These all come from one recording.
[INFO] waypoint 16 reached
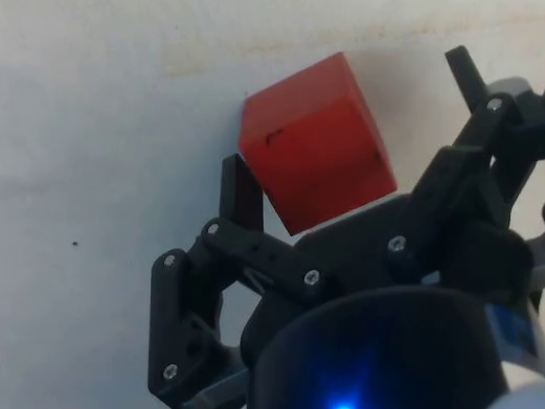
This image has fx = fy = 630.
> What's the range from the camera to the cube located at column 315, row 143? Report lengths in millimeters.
249
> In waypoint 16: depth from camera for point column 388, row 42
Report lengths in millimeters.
279
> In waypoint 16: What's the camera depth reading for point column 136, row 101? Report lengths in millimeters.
294
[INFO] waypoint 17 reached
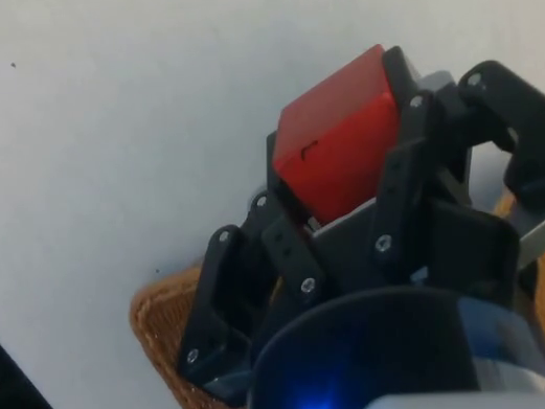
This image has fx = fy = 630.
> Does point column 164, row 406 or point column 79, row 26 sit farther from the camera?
point column 164, row 406
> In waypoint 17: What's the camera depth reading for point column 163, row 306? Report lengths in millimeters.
465
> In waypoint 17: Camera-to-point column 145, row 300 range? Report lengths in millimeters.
438
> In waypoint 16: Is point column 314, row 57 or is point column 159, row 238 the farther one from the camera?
point column 159, row 238
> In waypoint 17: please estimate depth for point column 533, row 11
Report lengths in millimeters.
372
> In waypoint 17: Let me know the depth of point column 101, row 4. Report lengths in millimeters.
397
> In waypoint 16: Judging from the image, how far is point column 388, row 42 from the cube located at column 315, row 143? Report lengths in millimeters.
65
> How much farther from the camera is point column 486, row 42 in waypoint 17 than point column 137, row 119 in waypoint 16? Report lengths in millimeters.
85
